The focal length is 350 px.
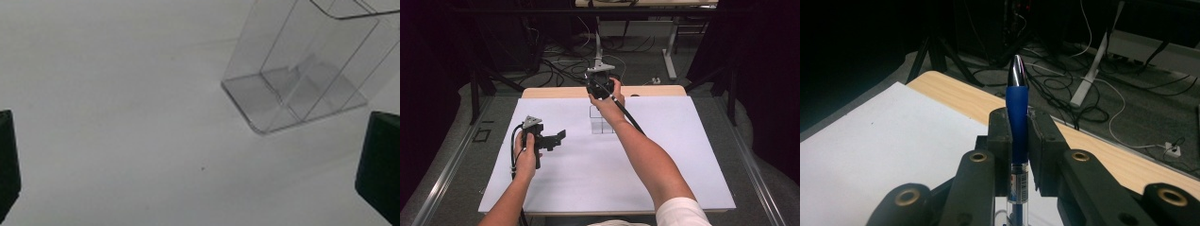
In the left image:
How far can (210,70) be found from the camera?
0.989 feet

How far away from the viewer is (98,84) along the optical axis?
0.26m

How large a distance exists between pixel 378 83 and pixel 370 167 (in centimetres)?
22.1

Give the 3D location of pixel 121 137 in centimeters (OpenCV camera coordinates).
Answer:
(-5.3, 1.7, 23.0)

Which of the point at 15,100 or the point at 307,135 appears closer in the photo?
the point at 15,100

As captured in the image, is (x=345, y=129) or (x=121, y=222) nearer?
(x=121, y=222)

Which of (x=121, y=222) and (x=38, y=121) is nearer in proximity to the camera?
(x=121, y=222)

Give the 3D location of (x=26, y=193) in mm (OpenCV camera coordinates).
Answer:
(-98, 45, 187)

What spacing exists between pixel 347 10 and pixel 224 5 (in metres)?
0.17

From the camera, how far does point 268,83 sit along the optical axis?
24.7 centimetres

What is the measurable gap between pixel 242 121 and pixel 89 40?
0.14 metres

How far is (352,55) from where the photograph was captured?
0.23 m

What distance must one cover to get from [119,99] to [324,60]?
0.14 metres

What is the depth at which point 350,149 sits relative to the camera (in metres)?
0.28

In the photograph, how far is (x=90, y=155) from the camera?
21.5cm

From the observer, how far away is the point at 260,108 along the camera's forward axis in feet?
0.85

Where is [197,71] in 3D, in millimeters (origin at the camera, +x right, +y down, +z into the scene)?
(-3, -34, 295)

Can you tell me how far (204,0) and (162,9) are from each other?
5.3cm

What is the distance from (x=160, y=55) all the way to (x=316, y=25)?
0.449 ft

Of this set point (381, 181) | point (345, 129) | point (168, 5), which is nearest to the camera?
point (381, 181)

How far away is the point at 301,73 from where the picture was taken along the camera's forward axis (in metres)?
0.22

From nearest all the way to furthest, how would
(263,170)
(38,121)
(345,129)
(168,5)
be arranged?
(38,121), (263,170), (345,129), (168,5)

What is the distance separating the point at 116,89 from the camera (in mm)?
258
